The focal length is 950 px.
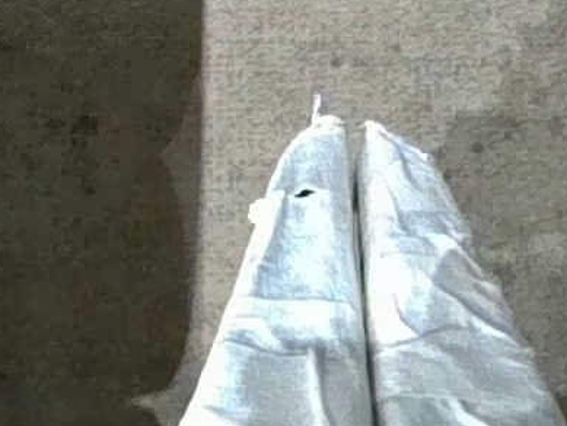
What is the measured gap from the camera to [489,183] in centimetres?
59.1

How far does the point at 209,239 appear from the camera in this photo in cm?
58.4

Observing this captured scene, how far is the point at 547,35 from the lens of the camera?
1.930 ft

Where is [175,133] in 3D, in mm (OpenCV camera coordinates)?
(-67, -48, 580)

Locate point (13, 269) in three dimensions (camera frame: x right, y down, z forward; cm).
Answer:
(-16.7, 3.5, 57.9)

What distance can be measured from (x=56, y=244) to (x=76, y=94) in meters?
0.093

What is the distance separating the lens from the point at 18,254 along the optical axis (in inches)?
22.79

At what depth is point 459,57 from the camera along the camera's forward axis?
1.925 ft

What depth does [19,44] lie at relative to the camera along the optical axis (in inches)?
22.56

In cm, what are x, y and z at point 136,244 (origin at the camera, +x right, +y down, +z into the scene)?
(-9.1, 2.0, 58.2)

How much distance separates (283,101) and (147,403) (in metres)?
0.204

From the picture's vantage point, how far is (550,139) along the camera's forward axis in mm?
592

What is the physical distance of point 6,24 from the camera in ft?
1.877

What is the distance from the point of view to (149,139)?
1.902 feet
